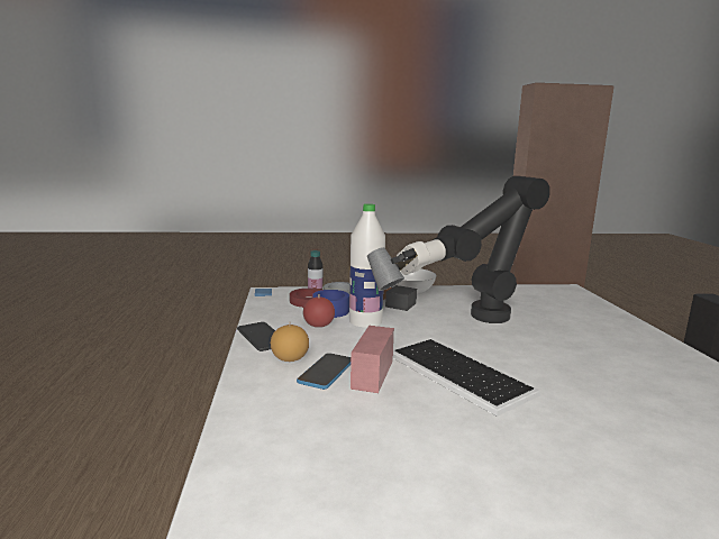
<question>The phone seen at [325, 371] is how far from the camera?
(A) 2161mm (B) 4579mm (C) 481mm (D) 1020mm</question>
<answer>D</answer>
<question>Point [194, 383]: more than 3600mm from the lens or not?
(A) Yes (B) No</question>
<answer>B</answer>
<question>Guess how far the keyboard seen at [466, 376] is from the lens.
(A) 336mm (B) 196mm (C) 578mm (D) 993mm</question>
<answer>D</answer>
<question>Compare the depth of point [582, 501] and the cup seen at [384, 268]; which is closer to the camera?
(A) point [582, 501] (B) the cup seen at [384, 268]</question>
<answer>A</answer>
